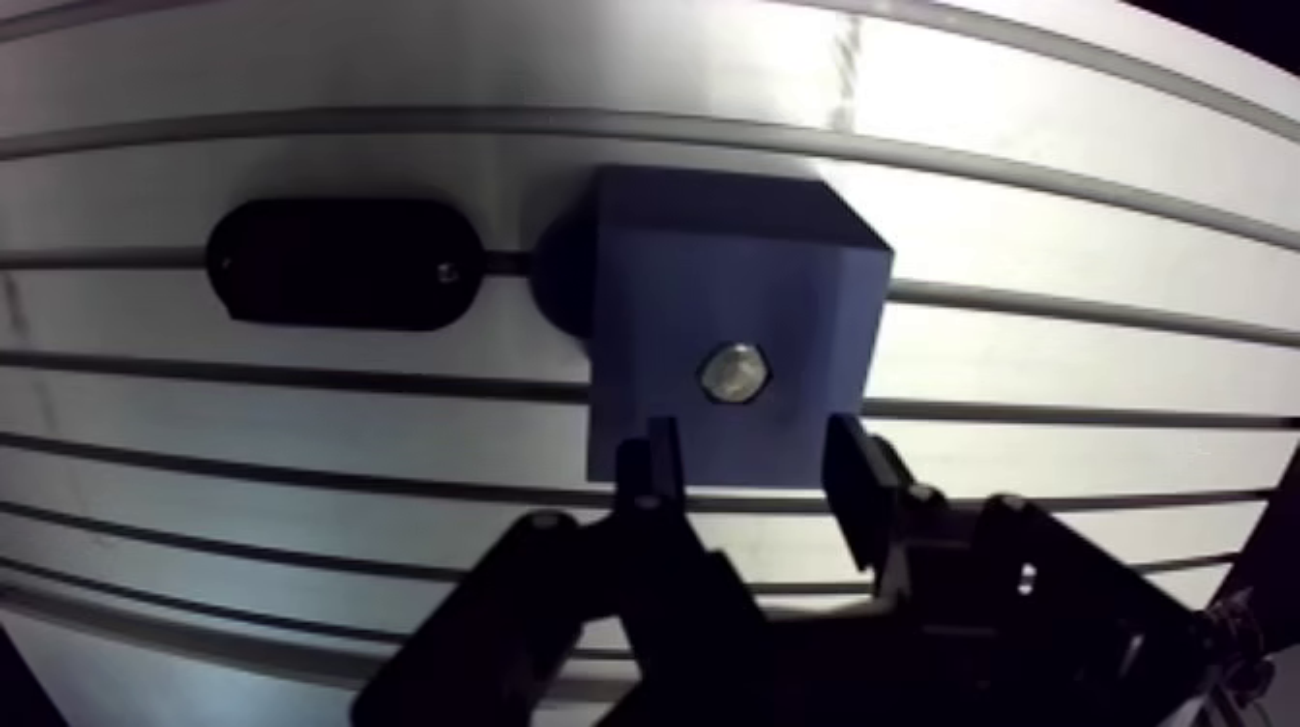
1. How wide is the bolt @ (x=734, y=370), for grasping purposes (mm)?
Roughly 18 mm.
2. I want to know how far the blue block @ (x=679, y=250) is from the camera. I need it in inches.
That's 6.9 in.
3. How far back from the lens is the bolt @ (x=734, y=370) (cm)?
19.1 cm from the camera.
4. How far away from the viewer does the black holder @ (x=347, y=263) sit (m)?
0.237 m, roughly.
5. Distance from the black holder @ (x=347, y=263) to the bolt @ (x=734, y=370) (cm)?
Straight line: 13.5 cm.
